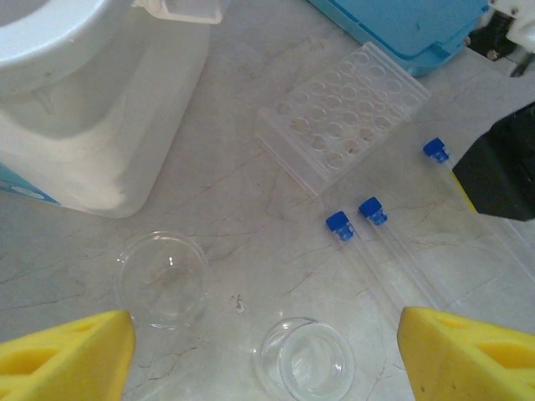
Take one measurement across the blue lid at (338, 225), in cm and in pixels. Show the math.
True size ≈ 2.1 cm
Edges: (333, 215), (347, 240)
Apparent size = √((347 − 333)² + (240 − 215)²) = 29 px
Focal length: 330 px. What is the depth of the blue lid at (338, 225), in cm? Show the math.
Depth = focal length × true size / apparent size = 330 × 2.1 / 29 = 23.9 cm
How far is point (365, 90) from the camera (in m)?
0.27
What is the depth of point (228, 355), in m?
0.21
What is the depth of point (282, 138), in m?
0.24
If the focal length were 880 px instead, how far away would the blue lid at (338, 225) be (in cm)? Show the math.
Depth = focal length × true size / apparent size = 880 × 2.1 / 29 = 63.7 cm
